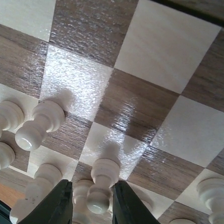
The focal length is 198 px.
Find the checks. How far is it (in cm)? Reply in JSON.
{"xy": [173, 55], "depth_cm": 7.7}
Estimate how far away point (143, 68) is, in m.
0.082
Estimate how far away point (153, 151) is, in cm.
10.2
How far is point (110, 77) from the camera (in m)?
0.088
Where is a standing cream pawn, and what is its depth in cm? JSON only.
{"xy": [100, 184], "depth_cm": 10.1}
